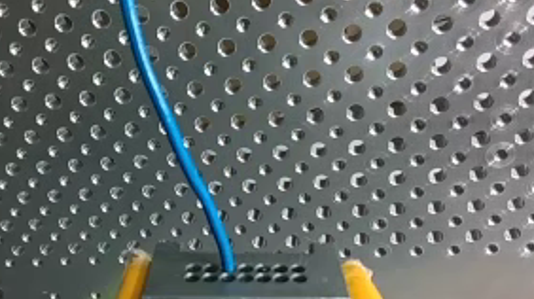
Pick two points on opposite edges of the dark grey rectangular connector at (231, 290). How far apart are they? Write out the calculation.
True span ≈ 3.9 cm
Endpoints: (146, 290), (345, 290)
Span in the image = 345 - 146 = 199 px
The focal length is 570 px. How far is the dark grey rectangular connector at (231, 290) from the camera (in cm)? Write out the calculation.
Depth = focal length × true span / span in the image = 570 × 3.9 / 199 = 11.2 cm
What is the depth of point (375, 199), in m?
0.32
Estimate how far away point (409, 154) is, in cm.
29.8
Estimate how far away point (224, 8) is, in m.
0.27
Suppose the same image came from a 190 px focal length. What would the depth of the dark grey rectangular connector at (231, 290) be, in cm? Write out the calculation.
Depth = focal length × true span / span in the image = 190 × 3.9 / 199 = 3.7 cm
